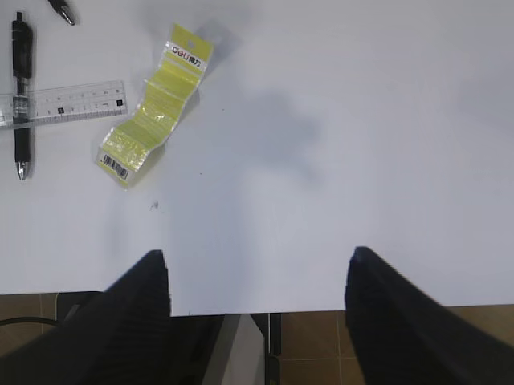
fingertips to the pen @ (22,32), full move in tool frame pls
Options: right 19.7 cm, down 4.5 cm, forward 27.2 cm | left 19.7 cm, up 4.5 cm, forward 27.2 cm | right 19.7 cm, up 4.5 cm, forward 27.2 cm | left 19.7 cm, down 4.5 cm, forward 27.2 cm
left 19.7 cm, up 4.5 cm, forward 27.2 cm
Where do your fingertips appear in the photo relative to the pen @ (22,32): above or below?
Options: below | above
below
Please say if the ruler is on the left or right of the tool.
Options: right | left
left
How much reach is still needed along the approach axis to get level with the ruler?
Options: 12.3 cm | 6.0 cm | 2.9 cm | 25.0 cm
25.0 cm
